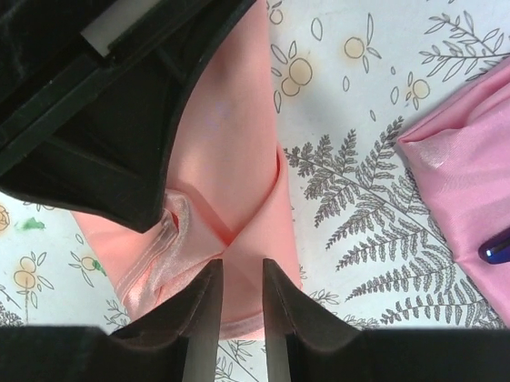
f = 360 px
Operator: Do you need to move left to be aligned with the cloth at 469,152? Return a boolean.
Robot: false
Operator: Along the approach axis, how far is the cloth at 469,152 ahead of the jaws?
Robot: 3.0 cm along the approach axis.
